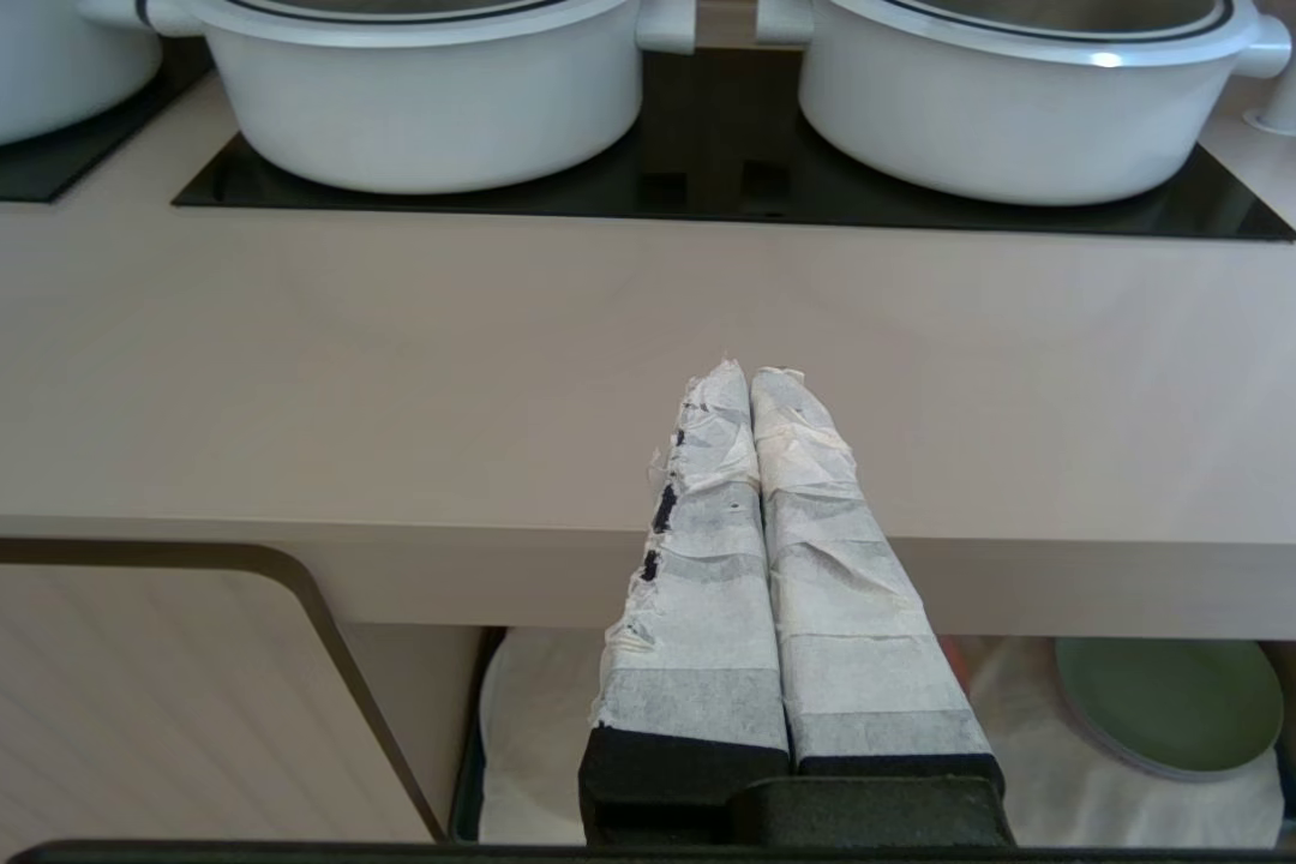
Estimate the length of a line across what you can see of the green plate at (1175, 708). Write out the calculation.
Real size ≈ 19.4 cm
Edges: (1072, 707), (1282, 711)
Size in pixels = √((1282 − 1072)² + (711 − 707)²) = 210 px
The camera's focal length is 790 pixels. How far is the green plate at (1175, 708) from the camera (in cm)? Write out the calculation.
Depth = focal length × real size / size in pixels = 790 × 19.4 / 210 = 73.0 cm
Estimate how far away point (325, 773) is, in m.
0.552
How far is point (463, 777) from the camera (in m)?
0.706
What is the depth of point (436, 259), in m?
0.505
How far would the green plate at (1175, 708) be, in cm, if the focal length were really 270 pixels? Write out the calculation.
Depth = focal length × real size / size in pixels = 270 × 19.4 / 210 = 24.9 cm
